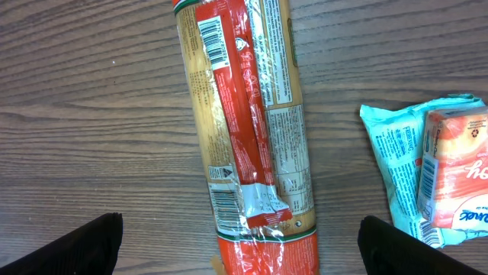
end effector lateral offset to the barcode near (x=209, y=26) (cm) = 2.2 left
fingertip distance (the packet near (x=453, y=192)) (cm) = 14.1
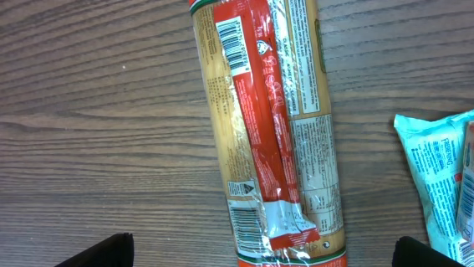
end effector lateral offset to the packet near (x=431, y=138) (cm) = 10.5 right
fingertip distance (the barcode near (x=229, y=28)) (cm) = 12.7
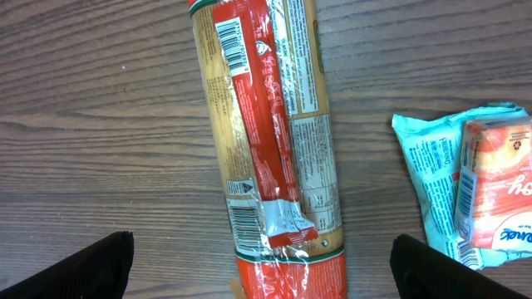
end effector lateral offset to the barcode near (x=229, y=27) (cm) = 2.1 left
fingertip distance (the packet near (x=494, y=203)) (cm) = 14.0
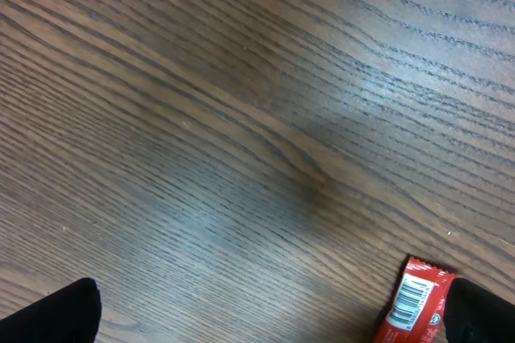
end effector lateral offset to the red snack bar (cm) = 8.7 right
